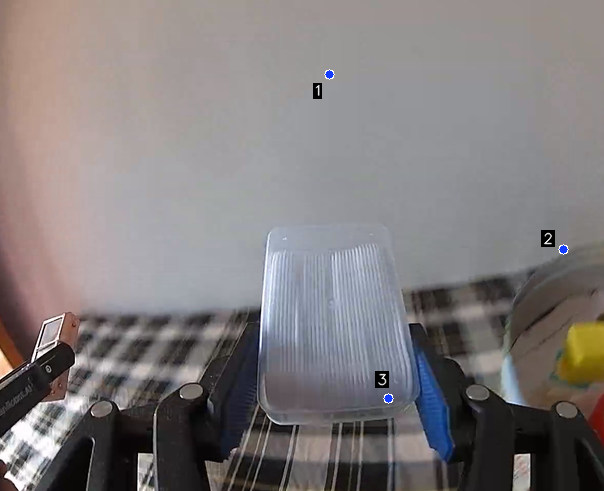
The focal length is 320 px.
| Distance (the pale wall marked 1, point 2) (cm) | 30.9 |
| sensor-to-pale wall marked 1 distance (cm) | 25.8 |
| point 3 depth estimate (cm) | 8.5 |
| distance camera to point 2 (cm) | 26.3 |
